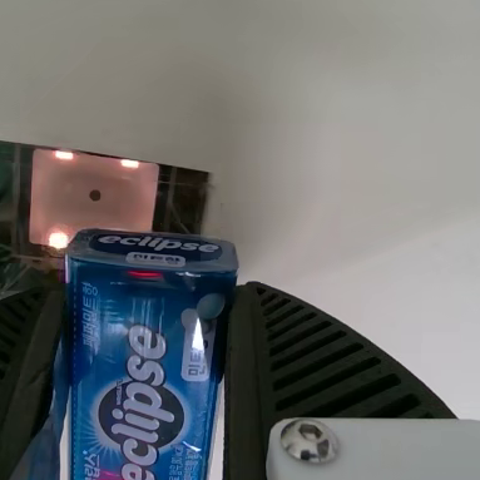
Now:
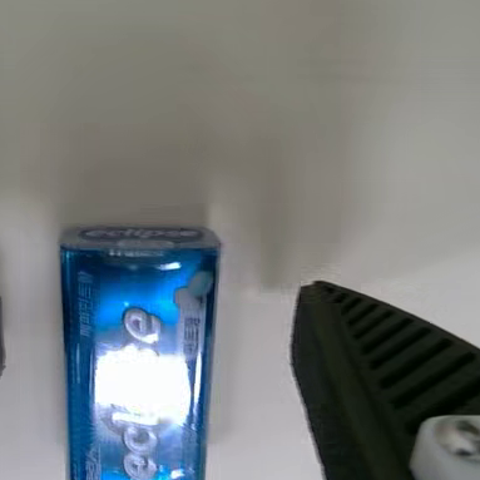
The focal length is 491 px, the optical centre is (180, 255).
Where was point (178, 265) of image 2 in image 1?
moved
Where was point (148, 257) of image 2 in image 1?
moved
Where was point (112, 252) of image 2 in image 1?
moved
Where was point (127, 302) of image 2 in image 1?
moved
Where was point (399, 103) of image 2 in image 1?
out of view
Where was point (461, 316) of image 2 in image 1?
out of view
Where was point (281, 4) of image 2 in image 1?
out of view
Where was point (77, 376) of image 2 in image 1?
moved
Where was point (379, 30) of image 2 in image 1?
out of view
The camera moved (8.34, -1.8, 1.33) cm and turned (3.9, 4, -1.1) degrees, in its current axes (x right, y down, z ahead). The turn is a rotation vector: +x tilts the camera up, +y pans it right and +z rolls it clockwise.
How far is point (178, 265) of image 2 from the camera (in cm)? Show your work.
Match in image 1: it moved, so can't triangulate
Depth ≈ 11.2 cm
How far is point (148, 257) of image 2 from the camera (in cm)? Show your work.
Match in image 1: it moved, so can't triangulate
Depth ≈ 11.1 cm
